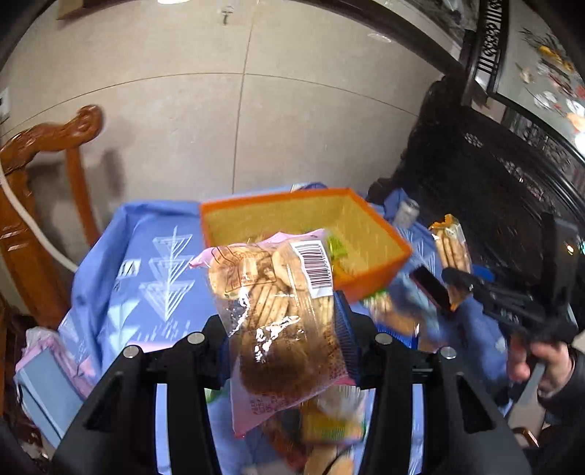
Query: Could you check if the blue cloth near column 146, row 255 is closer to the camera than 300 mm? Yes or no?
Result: no
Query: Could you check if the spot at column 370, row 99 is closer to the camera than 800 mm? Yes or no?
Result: yes
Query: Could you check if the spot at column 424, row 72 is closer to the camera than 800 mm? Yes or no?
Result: yes
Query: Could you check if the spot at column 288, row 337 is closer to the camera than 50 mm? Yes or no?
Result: no
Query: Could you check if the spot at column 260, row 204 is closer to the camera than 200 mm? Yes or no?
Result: no
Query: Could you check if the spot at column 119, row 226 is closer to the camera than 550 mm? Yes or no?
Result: yes
